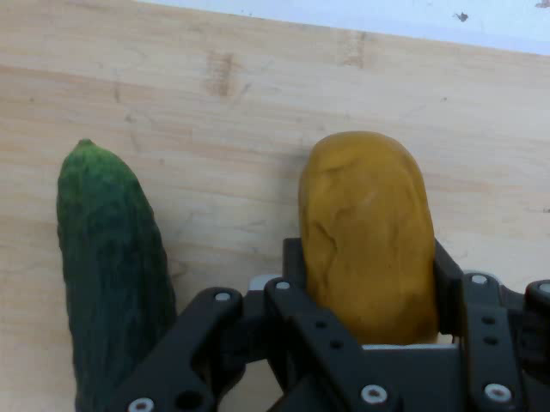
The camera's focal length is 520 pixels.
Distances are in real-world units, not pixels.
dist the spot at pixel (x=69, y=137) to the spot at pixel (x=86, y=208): 2.6 inches
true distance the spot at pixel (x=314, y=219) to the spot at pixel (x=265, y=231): 2.7 inches
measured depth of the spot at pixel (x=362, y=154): 7.0 inches
